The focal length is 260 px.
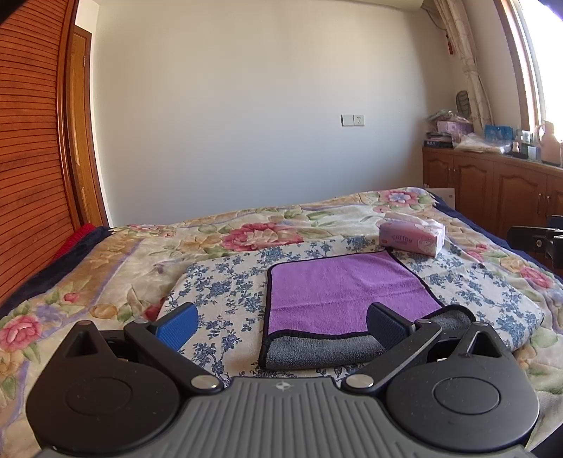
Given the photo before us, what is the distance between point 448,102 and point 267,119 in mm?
1493

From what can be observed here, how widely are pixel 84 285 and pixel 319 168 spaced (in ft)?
5.180

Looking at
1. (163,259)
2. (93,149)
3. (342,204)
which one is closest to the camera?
(163,259)

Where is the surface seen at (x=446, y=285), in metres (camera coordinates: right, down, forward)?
(0.301, 0.077, 0.418)

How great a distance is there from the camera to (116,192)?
1671 mm

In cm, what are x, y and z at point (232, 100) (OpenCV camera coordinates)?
(-34.8, -95.8, 154.2)

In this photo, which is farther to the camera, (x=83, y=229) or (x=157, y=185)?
(x=157, y=185)

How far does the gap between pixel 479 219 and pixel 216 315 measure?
1.552 meters

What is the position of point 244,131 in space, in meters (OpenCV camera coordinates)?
(-0.268, -0.756, 1.627)

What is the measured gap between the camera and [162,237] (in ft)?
2.930

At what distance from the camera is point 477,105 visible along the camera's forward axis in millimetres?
1230

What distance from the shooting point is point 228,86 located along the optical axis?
4.912 ft

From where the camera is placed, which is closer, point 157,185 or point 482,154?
point 482,154

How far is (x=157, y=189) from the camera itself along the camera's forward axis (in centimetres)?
170.6

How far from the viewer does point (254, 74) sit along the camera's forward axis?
1.483 metres

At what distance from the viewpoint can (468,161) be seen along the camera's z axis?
125.5 centimetres

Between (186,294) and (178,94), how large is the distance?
1.580 m

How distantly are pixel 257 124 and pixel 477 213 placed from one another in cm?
151.7

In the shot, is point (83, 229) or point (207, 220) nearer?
point (83, 229)

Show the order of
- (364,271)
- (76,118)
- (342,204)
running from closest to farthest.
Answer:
1. (364,271)
2. (342,204)
3. (76,118)

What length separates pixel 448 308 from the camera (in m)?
0.312

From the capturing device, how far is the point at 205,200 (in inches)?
69.88

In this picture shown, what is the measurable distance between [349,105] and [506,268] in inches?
60.75
